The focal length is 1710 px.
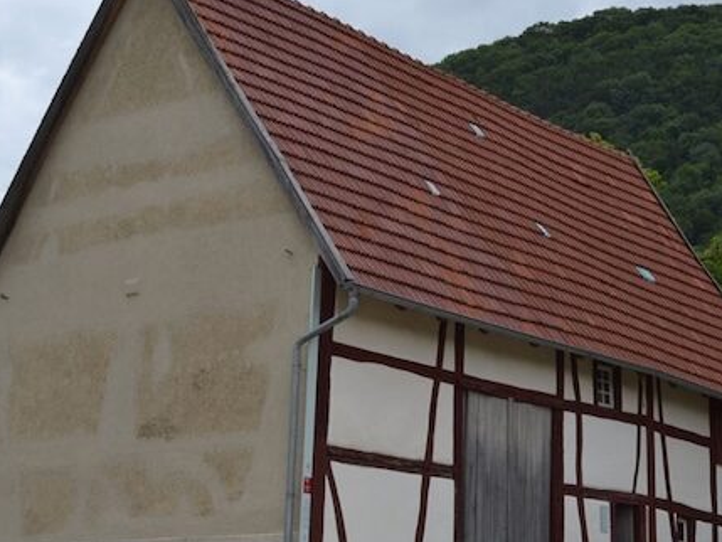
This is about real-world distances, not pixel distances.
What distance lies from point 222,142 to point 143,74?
76.3 inches

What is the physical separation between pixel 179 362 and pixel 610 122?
4632 cm

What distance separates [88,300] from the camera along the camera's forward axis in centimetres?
2195

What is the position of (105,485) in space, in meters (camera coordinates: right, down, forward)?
(-3.12, 2.62, 20.87)

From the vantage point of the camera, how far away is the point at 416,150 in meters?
23.2

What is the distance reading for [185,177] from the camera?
21.1 m

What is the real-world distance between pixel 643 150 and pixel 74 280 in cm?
4304

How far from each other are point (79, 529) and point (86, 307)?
286 cm

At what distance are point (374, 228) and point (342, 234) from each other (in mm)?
889

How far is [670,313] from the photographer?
2628 centimetres

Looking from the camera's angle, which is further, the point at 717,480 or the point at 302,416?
the point at 717,480

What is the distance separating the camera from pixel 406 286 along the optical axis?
19548 millimetres

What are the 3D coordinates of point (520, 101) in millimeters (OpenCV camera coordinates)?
(6205, -6566, 66524)

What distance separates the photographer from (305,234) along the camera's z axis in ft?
64.0

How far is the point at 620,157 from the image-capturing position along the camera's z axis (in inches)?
1221

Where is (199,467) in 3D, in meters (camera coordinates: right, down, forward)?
(-1.87, 2.27, 19.78)

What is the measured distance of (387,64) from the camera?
2486 centimetres

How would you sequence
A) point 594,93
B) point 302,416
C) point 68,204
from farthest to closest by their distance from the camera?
point 594,93 → point 68,204 → point 302,416

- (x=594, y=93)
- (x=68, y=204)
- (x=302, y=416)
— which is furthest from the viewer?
(x=594, y=93)

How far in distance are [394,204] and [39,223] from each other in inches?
202

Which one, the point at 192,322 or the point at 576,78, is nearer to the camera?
the point at 192,322

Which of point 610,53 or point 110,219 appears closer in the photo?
point 110,219

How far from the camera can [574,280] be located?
78.8ft
